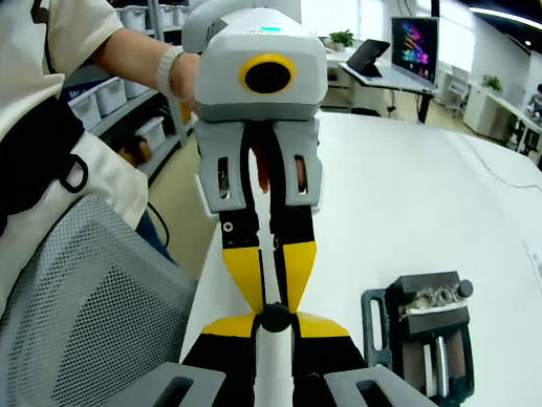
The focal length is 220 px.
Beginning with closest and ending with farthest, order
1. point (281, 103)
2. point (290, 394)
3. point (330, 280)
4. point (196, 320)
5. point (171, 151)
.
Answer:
point (281, 103) < point (290, 394) < point (196, 320) < point (330, 280) < point (171, 151)

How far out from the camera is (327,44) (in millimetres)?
2476

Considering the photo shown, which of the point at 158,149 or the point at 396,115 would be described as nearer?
the point at 158,149

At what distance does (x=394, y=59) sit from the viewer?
2.218 ft

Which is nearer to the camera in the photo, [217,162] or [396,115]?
[217,162]

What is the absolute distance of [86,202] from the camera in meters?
0.146

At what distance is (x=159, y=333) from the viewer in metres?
0.190

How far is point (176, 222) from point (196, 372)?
1383 millimetres

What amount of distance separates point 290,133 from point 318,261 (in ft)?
0.531

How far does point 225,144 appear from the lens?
0.437ft

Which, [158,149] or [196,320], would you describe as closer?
[196,320]

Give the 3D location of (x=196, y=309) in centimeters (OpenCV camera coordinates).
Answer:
(-8.1, 11.5, 21.2)

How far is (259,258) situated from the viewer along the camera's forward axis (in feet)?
0.406

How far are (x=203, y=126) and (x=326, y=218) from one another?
21.3 cm

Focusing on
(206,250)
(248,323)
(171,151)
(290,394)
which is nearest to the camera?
(248,323)

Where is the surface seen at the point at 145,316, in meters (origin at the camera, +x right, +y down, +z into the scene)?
(-0.131, 0.116, 0.183)

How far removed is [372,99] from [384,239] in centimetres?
292.0

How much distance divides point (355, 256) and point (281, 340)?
13.1 centimetres

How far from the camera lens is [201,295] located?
0.736 feet

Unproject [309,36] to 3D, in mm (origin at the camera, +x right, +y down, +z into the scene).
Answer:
(19, -81, 84)

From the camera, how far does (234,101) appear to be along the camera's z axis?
0.362 ft

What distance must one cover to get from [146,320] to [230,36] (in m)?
0.249

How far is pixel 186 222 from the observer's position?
1306 millimetres
